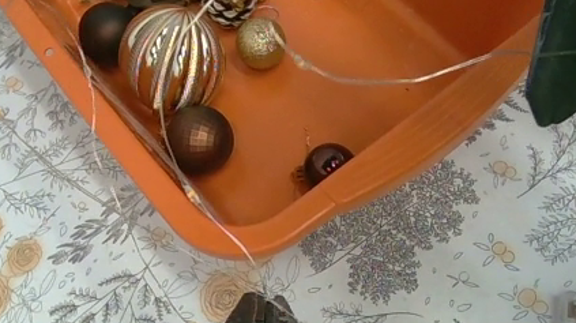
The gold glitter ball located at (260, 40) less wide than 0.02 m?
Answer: no
